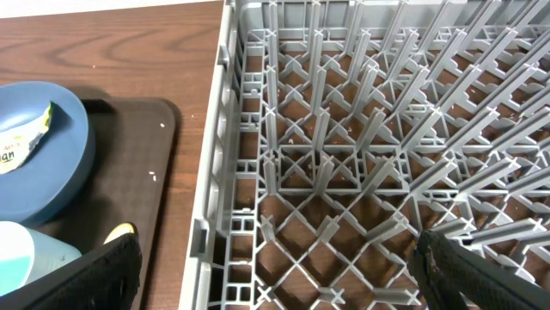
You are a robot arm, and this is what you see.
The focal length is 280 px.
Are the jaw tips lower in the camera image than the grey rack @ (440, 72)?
Yes.

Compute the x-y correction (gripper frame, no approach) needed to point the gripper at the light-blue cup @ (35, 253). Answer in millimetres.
Left: 197mm; down: 99mm.

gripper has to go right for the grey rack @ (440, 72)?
Yes.

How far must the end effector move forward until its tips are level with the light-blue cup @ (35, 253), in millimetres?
About 101mm.

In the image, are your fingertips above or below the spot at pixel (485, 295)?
Above.

